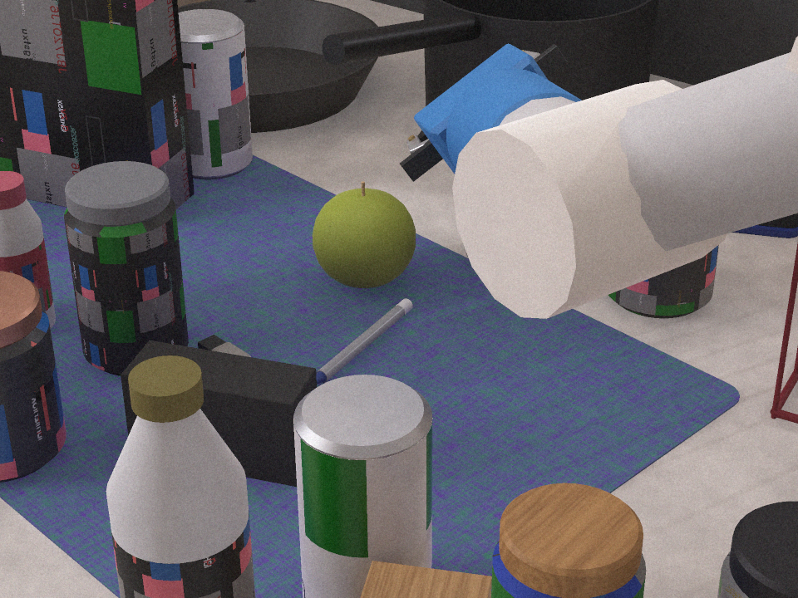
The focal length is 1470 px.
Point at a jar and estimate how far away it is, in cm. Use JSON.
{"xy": [124, 262], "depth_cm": 88.6}
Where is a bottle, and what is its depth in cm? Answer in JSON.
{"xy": [178, 494], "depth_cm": 60.6}
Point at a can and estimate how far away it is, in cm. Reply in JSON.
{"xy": [362, 482], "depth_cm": 67.5}
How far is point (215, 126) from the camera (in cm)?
114.8
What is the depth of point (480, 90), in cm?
79.5
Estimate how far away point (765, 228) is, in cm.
108.8
